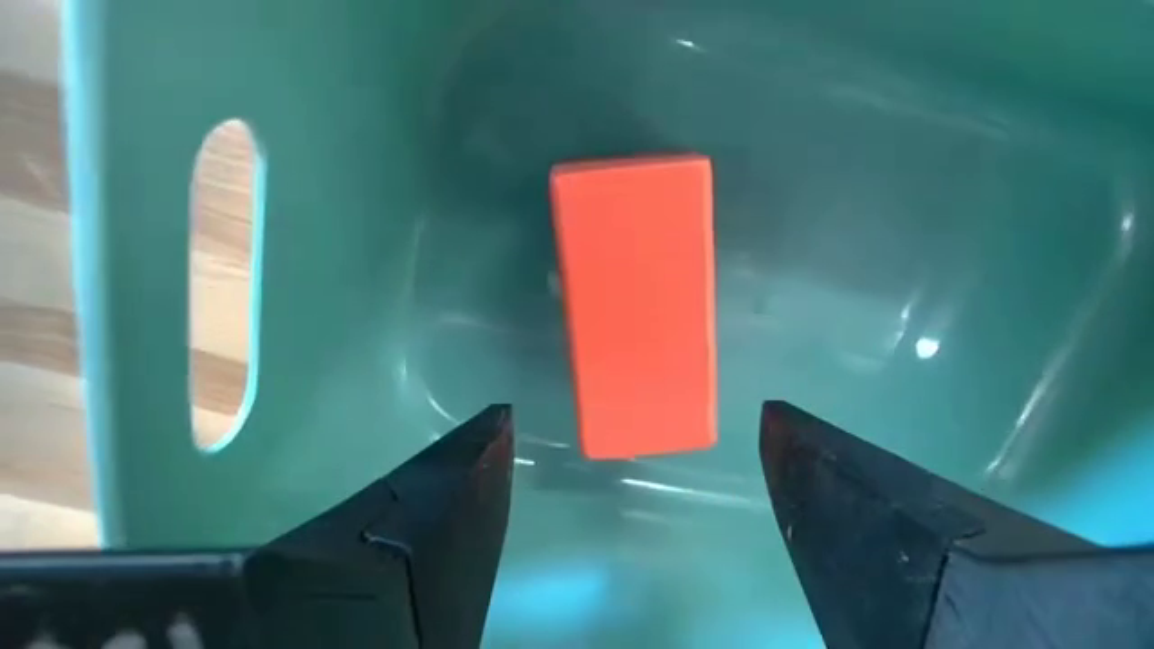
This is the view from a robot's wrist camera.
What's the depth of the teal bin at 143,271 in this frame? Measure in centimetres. Around 6.6 centimetres.
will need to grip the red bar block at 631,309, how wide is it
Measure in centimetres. I'd say 3.0 centimetres.
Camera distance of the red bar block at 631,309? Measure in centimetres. Maybe 11.6 centimetres.
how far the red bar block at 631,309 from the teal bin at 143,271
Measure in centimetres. 7.8 centimetres
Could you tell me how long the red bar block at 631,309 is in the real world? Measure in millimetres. 61 millimetres, roughly.
